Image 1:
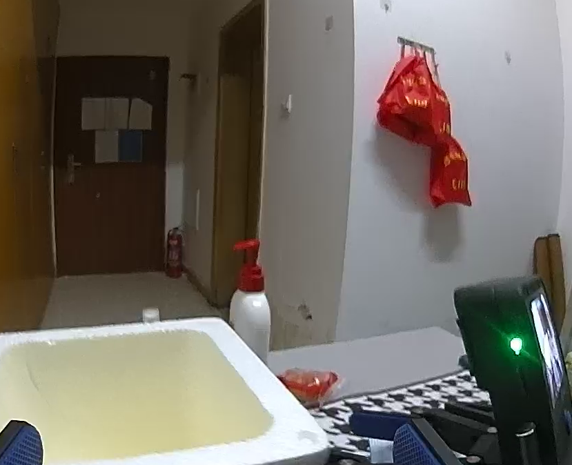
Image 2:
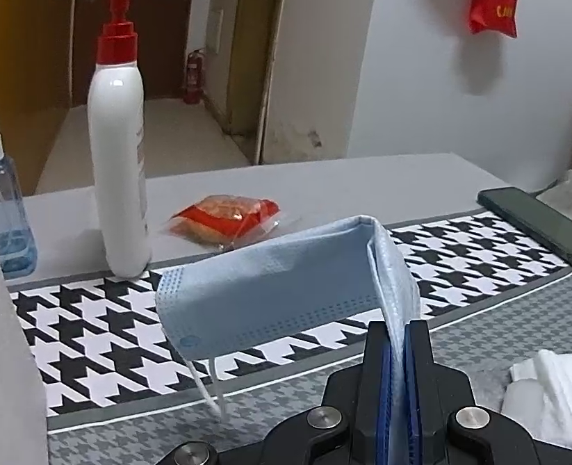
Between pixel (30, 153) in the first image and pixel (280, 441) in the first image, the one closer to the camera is pixel (280, 441) in the first image.
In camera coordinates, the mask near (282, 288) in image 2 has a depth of 15 cm.
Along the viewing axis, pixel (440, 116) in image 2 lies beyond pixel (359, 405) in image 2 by 139 cm.
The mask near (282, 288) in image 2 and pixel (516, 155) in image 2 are 193 cm apart.
